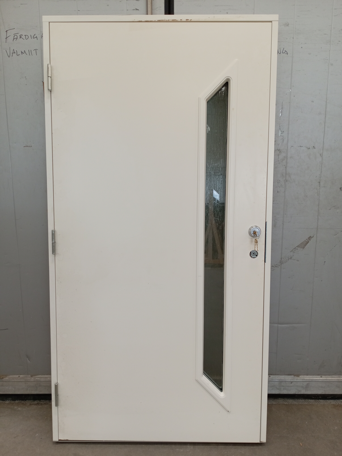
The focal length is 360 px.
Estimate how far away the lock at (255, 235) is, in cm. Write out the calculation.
Edge pixels: (254, 225), (254, 258)
True size: about 15.2 cm
Apparent size = 258 - 225 = 33 px
Distance from the camera = focal length * true size / apparent size = 360 * 15.2 / 33 = 165.8 cm
